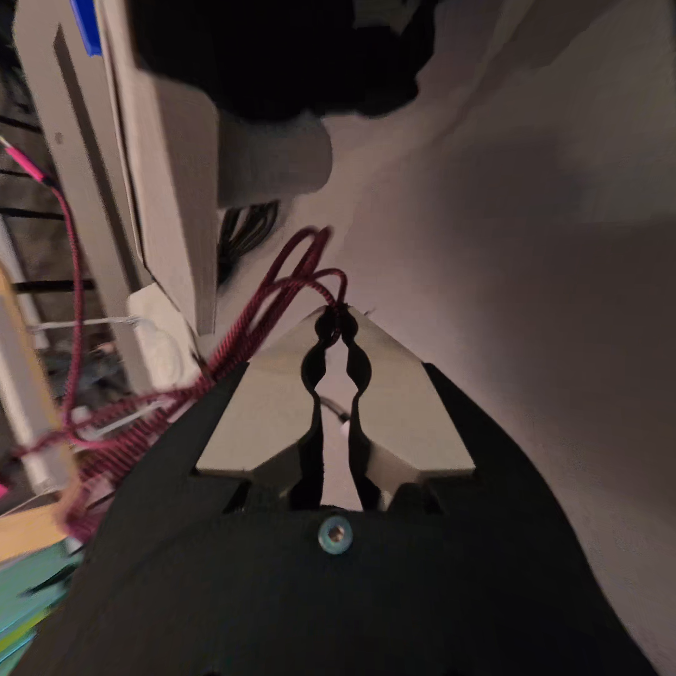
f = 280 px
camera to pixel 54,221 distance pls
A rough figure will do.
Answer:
Around 2.52 metres
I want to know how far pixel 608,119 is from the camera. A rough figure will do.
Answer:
Around 0.14 metres
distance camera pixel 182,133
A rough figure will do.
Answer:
Around 0.06 metres
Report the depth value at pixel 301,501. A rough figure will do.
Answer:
Around 0.31 metres
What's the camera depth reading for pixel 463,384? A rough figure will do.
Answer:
Around 0.21 metres
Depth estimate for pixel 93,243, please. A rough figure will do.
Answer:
Around 0.52 metres
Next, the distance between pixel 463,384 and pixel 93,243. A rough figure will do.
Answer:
Around 0.65 metres
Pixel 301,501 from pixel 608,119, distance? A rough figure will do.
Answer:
Around 0.38 metres
